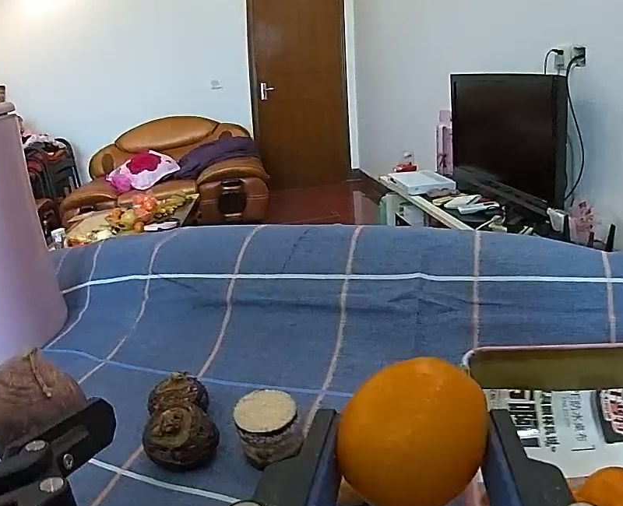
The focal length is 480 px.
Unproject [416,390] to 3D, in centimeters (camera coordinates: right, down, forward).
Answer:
(2.3, 3.0, 10.1)

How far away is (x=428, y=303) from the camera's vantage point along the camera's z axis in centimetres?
30.4

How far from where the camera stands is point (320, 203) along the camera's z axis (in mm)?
3817

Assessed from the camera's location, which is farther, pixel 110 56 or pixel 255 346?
pixel 110 56

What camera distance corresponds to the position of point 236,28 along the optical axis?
3.959 m

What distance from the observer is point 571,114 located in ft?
4.673

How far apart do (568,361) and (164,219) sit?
2040mm

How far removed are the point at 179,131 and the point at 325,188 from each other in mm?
1407

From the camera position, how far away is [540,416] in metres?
0.220

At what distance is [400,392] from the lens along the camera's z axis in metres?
0.101

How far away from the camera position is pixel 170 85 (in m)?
3.982

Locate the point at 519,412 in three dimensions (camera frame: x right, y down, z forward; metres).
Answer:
(0.107, 0.083, 0.223)

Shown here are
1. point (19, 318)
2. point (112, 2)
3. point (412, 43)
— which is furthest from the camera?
point (112, 2)

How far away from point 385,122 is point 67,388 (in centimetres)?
356.5

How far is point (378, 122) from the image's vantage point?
3.650 m

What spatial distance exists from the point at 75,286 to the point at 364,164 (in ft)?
12.795

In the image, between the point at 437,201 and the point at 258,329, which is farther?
the point at 437,201

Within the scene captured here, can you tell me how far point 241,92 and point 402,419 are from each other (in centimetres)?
435.3

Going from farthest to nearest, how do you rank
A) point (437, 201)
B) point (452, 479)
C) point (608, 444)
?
point (437, 201), point (608, 444), point (452, 479)

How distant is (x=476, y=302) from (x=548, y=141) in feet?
4.373

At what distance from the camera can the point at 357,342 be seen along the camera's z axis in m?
0.307

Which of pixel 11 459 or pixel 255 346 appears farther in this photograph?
pixel 255 346

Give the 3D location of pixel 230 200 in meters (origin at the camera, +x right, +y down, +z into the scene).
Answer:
(-0.565, -0.365, 3.290)
